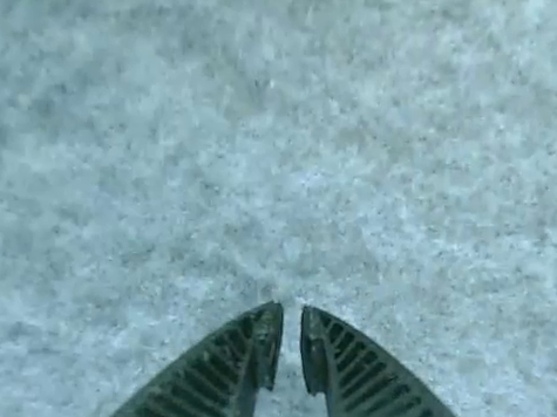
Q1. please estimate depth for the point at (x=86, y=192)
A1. Roughly 140 millimetres.

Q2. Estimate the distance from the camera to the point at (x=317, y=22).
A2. Close to 145 millimetres.

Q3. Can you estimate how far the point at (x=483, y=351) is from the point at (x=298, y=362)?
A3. The distance is about 47 millimetres.

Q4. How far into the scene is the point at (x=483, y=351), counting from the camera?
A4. The depth is 130 millimetres.

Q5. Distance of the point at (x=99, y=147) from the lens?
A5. The point at (x=99, y=147) sits about 142 millimetres away.

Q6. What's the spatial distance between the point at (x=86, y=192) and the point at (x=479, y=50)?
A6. Around 111 millimetres, point to point.

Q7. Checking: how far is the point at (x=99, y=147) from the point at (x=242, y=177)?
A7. Approximately 37 millimetres.

